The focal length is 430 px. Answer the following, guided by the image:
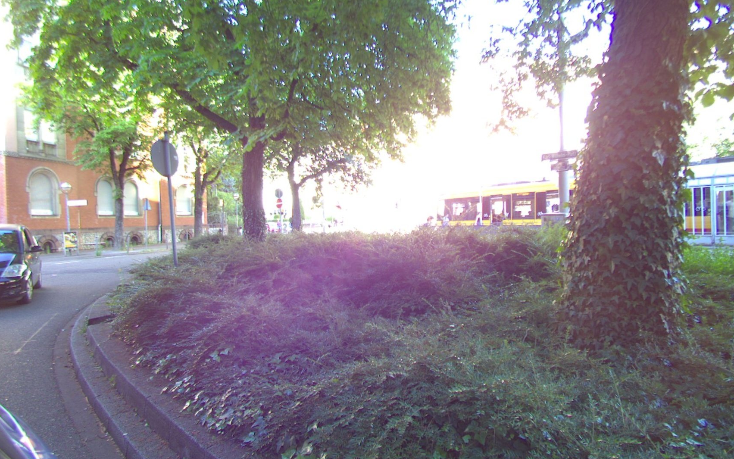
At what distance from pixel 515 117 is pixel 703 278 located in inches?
257

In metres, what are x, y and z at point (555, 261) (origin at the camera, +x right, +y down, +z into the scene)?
(2.43, 0.40, 5.55)

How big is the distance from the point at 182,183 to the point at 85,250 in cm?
926

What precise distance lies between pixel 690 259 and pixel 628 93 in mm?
1230

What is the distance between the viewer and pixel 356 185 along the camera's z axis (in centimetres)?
2293

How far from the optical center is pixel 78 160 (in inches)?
922

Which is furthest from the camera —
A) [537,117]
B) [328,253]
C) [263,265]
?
[537,117]

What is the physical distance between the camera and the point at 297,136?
40.9 feet

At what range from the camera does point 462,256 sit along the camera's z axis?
502 centimetres

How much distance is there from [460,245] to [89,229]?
2811 cm

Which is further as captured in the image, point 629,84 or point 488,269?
point 488,269

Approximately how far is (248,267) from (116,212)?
24.2 meters

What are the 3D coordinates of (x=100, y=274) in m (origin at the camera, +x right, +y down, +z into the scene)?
(-8.72, 1.43, 14.06)

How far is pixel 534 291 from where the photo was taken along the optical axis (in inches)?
237

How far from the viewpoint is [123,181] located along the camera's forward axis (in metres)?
25.7

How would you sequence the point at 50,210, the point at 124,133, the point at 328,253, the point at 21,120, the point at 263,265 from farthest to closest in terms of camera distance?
the point at 50,210, the point at 21,120, the point at 124,133, the point at 328,253, the point at 263,265

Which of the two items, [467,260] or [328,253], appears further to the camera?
[328,253]

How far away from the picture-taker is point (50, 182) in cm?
2465

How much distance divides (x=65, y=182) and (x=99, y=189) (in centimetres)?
282

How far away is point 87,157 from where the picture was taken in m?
23.3

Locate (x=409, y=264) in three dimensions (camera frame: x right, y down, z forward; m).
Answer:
(0.51, 0.40, 5.11)

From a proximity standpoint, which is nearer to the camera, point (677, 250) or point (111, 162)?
point (677, 250)

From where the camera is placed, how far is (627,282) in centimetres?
316
